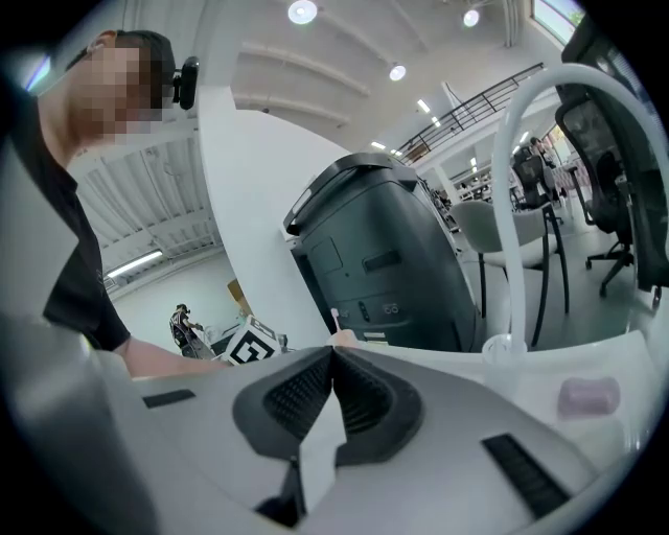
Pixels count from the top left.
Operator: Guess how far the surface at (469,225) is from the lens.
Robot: The surface at (469,225) sits about 57.6 cm away.
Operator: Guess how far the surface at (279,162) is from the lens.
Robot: The surface at (279,162) sits about 168.2 cm away.
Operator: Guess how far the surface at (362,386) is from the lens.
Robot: The surface at (362,386) sits about 7.4 cm away.
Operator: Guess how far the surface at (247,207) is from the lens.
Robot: The surface at (247,207) sits about 60.6 cm away.
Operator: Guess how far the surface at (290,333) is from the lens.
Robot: The surface at (290,333) sits about 60.4 cm away.
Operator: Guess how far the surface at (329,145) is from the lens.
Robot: The surface at (329,145) sits about 242.0 cm away.
